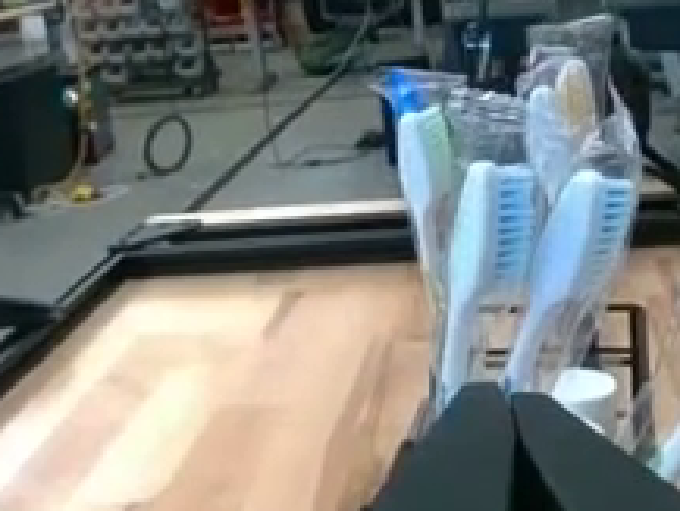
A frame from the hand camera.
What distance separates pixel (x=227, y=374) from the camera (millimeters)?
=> 652 millimeters
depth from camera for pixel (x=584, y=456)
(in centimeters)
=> 8.6 centimeters
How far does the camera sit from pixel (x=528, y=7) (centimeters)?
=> 66.8 centimeters
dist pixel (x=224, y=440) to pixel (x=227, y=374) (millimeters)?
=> 84 millimeters
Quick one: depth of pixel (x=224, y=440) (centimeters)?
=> 57.3 centimeters
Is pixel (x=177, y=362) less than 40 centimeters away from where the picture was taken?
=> No
